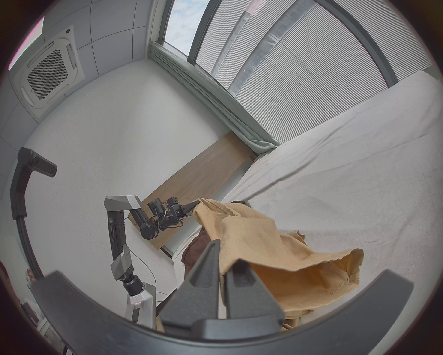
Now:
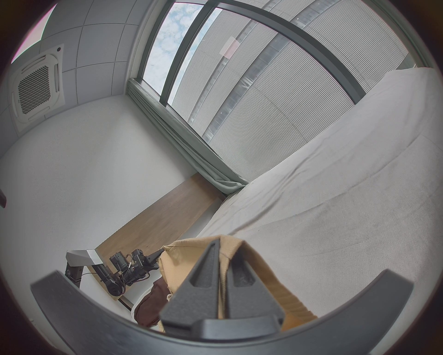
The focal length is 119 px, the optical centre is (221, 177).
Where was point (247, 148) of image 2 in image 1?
[282, 110]
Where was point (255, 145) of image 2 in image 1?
[290, 108]
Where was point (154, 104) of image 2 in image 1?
[183, 64]
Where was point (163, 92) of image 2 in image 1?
[191, 51]
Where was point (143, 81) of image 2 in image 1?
[165, 43]
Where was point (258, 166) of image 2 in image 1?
[292, 129]
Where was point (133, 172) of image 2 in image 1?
[169, 131]
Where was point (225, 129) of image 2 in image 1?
[260, 89]
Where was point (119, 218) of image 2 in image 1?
[161, 175]
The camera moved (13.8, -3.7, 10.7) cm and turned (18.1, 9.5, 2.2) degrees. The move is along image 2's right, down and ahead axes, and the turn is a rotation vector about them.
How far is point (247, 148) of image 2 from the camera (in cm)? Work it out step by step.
Match in image 1: (282, 110)
Lens distortion: too large to triangulate
Estimated depth ≈ 112.6 cm
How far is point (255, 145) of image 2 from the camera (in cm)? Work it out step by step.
Match in image 1: (290, 108)
Lens distortion: too large to triangulate
Estimated depth ≈ 107.5 cm
